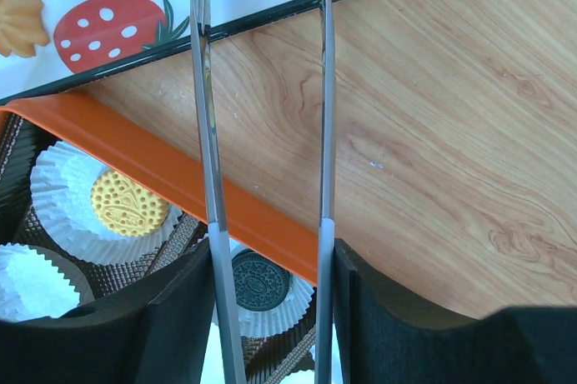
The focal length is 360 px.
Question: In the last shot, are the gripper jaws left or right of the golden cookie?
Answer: right

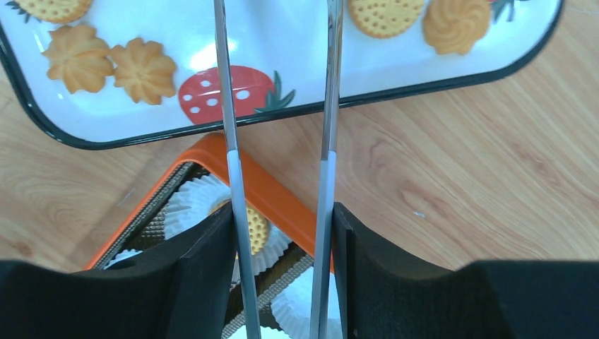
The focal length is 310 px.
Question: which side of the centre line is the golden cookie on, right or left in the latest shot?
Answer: right

